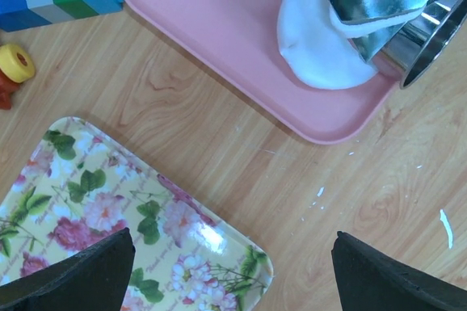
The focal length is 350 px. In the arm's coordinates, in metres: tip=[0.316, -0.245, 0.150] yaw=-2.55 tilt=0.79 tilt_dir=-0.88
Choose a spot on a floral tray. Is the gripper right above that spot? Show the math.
Floral tray: pixel (87, 191)
Spot straight below the gripper: (248, 200)
Offset right in the picture ≈ -0.132 m
Offset up in the picture ≈ 0.004 m
Picture right, in the arm's axes = (cos(yaw), sin(yaw)) = (cos(-2.55), sin(-2.55)) = (-0.830, -0.558)
Picture up, in the arm's axes = (-sin(yaw), cos(yaw)) = (0.558, -0.830)
Move = offset right · picture right + offset up · picture up = -0.132 · (-0.830, -0.558) + 0.004 · (0.558, -0.830) = (0.112, 0.070) m
Target = tip + move = (0.316, -0.245) + (0.112, 0.070) = (0.428, -0.175) m
Length of the move = √(0.112² + 0.070²) = 0.132 m
Lined up (within 0.02 m)? 0.132 ≥ 0.02, so no
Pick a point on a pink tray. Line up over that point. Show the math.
Pink tray: pixel (223, 30)
Spot straight below the gripper: (248, 200)
Offset right in the picture ≈ -0.021 m
Offset up in the picture ≈ 0.132 m
Picture right, in the arm's axes = (cos(yaw), sin(yaw)) = (cos(-2.55), sin(-2.55)) = (-0.830, -0.558)
Picture up, in the arm's axes = (-sin(yaw), cos(yaw)) = (0.558, -0.830)
Move = offset right · picture right + offset up · picture up = -0.021 · (-0.830, -0.558) + 0.132 · (0.558, -0.830) = (0.091, -0.098) m
Target = tip + move = (0.316, -0.245) + (0.091, -0.098) = (0.407, -0.343) m
Length of the move = √(0.091² + (-0.098)²) = 0.134 m
Lined up before moving (within 0.02 m)? 0.134 ≥ 0.02, so no
